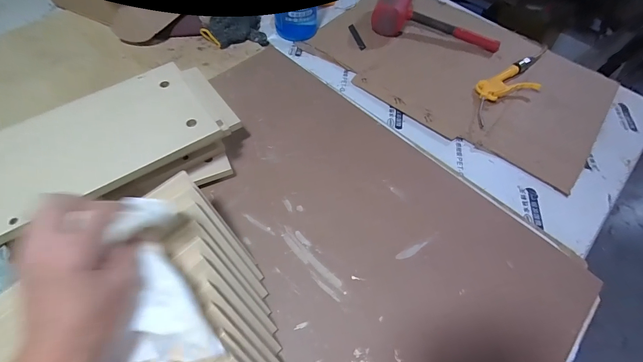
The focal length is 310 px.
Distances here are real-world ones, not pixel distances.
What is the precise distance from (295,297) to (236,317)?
0.11 meters

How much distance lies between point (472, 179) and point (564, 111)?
12.40 inches

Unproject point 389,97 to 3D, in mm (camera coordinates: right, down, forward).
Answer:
(145, -178, 666)

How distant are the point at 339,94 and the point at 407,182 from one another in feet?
0.80

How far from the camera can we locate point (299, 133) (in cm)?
58.5

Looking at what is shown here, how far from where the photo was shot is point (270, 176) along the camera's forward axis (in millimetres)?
530

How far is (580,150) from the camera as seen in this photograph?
0.61 metres

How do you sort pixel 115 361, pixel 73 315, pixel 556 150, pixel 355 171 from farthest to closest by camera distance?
pixel 556 150, pixel 355 171, pixel 115 361, pixel 73 315

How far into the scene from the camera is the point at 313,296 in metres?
0.43

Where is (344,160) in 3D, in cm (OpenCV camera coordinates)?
(4.1, -3.7, 54.7)

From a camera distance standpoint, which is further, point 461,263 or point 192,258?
point 461,263

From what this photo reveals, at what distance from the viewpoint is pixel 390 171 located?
0.54 meters

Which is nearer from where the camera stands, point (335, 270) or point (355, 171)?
point (335, 270)

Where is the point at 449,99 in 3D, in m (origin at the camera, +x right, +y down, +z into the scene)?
(0.275, -0.175, 0.666)

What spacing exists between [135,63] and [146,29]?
0.07 m

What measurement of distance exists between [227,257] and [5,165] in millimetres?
338

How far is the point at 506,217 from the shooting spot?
20.17 inches

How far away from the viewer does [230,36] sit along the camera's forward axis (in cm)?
70.0

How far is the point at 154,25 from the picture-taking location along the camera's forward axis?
0.66 meters

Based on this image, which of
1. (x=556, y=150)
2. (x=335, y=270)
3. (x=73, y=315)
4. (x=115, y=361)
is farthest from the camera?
(x=556, y=150)

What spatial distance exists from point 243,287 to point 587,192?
617mm

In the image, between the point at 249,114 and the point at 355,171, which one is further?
the point at 249,114

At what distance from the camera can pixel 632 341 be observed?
1309 mm
